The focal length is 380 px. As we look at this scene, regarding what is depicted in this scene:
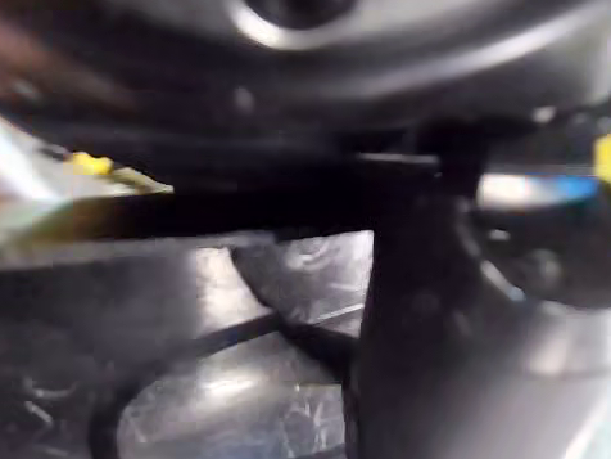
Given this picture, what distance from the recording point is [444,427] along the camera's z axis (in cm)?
5.9

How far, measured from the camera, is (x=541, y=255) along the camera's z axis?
0.05 m

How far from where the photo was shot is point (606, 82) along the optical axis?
54 mm

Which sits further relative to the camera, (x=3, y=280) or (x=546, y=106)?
(x=3, y=280)

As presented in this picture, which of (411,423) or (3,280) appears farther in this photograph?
(3,280)

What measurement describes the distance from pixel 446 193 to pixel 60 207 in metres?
0.07

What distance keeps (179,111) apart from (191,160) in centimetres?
1.1

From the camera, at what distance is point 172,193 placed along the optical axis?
7.8 cm

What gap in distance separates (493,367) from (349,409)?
4.0cm

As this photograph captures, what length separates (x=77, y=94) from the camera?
54 mm

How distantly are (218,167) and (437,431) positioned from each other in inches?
2.25

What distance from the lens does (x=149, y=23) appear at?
0.05 m

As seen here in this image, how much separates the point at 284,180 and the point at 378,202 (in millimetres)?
18

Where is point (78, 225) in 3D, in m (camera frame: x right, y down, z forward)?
(-0.041, -0.001, 0.069)

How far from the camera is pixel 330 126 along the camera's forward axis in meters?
0.06

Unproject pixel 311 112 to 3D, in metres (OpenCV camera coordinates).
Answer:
(0.001, -0.016, 0.056)

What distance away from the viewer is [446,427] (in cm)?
5.8

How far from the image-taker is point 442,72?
5.3cm

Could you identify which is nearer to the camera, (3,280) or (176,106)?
(176,106)

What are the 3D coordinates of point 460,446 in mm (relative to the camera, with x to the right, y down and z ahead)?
(24, 34, 58)

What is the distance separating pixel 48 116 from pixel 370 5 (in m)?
0.05
